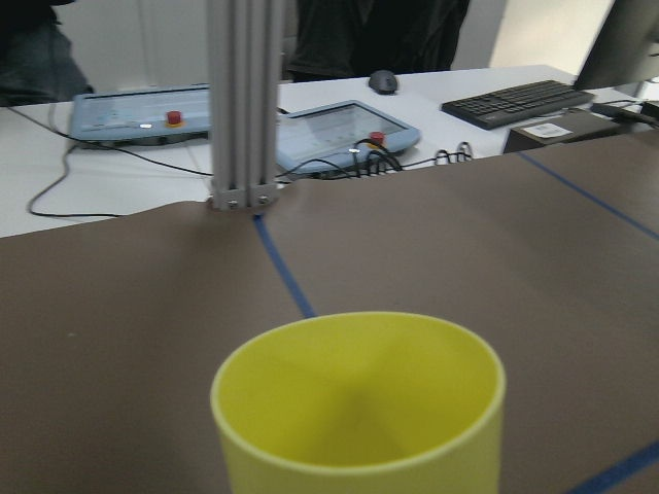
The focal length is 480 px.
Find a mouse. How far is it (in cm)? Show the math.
Location: (383, 81)
Edges: (368, 82), (397, 82)
Apparent size = 397 − 368 = 29 px
Actual size ≈ 7.0 cm
Depth = focal length × actual size ÷ apparent size = 480 × 7.0 ÷ 29 = 115.9 cm
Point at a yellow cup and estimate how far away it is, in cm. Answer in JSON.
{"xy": [357, 401], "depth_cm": 15.6}
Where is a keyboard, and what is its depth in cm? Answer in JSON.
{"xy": [490, 110], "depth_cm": 101.1}
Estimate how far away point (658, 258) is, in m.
0.481
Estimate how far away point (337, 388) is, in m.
0.154
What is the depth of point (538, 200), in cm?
56.4
